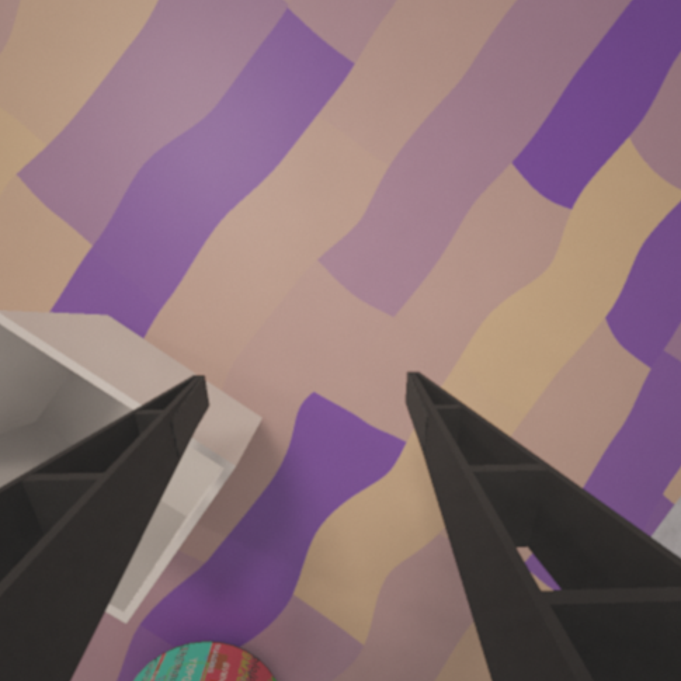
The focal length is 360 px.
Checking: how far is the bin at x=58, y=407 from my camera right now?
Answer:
18.1 centimeters from the camera.
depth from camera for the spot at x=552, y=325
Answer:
20.2 centimeters.
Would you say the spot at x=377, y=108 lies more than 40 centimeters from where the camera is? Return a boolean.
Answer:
False
